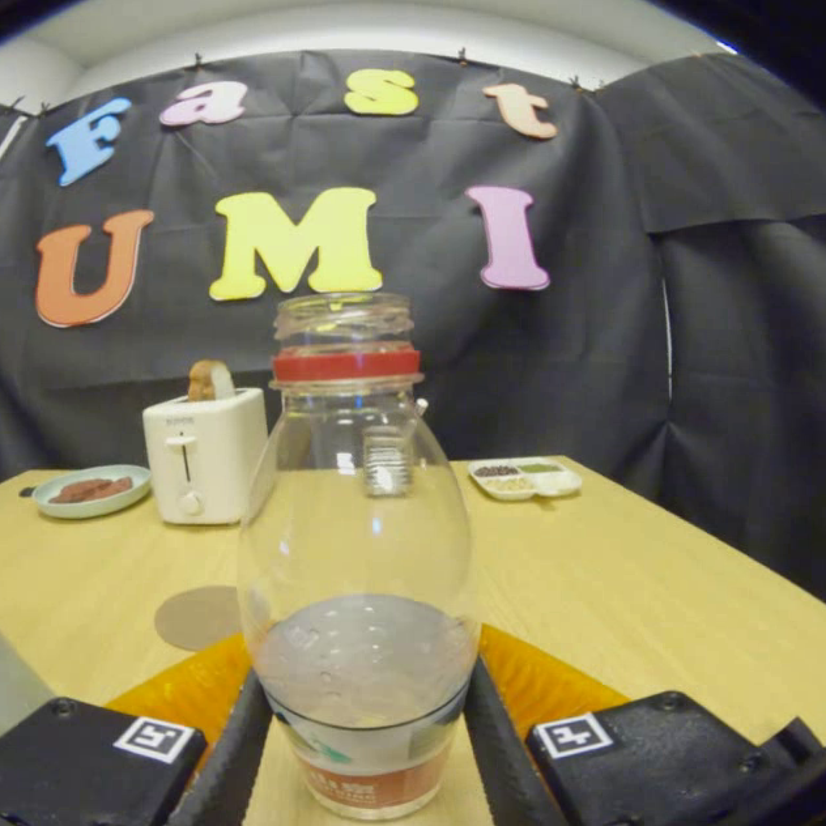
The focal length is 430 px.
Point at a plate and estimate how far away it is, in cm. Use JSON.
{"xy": [535, 475], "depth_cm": 61.5}
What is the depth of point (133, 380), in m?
0.774
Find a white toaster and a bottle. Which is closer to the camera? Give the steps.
White toaster: pixel (209, 433), depth ≈ 45.4 cm
Bottle: pixel (360, 625), depth ≈ 8.8 cm
Compare the depths: 8.8 < 45.4
Answer: bottle
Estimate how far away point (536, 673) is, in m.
0.099
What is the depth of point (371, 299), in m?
0.087
